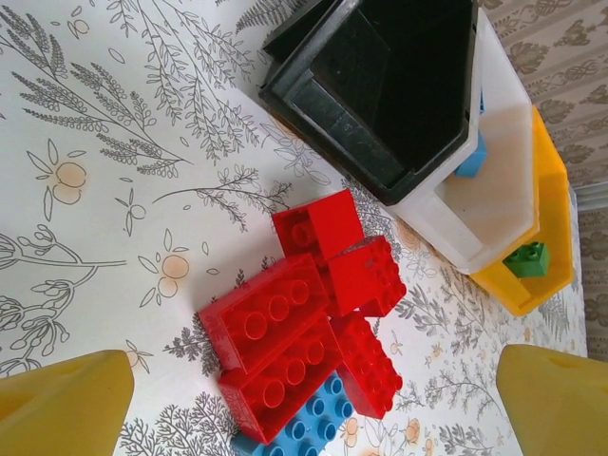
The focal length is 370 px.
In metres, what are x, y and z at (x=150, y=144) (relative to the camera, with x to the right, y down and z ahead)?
(-0.074, -0.040, 0.174)

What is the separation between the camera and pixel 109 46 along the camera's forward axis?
0.168 m

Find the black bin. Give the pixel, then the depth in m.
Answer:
(380,85), 0.316 m

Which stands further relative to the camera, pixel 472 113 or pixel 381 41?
pixel 381 41

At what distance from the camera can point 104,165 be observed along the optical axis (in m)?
0.159

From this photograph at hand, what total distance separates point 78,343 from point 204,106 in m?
0.128

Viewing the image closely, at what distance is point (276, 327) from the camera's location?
0.604 ft

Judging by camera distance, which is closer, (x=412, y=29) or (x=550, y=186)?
(x=412, y=29)

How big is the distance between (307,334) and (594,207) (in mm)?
903

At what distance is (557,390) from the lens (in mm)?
72

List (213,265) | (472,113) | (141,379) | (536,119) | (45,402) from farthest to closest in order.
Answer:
(536,119), (472,113), (213,265), (141,379), (45,402)

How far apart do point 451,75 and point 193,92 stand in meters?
0.182

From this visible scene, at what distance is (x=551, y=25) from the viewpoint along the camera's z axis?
1.746 ft

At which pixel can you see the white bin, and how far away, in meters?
(484, 205), 0.334 meters

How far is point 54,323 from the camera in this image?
13.8 centimetres

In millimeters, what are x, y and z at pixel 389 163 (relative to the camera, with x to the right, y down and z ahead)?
(52, -41, 237)

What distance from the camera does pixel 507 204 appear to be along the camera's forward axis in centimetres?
31.8

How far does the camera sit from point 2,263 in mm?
131

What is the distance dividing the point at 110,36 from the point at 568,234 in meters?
0.440
